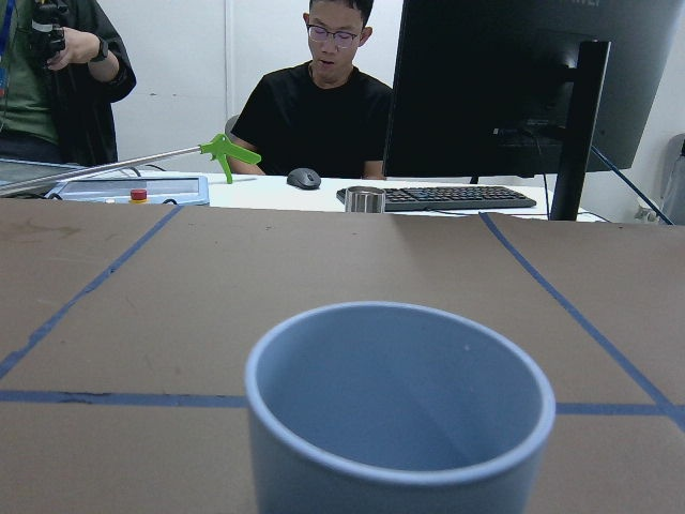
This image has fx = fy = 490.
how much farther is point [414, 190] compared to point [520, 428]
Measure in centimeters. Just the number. 104.7
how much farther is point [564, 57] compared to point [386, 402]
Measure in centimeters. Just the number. 57.5
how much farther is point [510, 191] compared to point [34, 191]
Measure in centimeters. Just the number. 25.9
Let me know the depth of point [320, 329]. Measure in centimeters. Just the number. 15.9
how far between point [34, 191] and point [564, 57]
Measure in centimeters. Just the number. 99.1
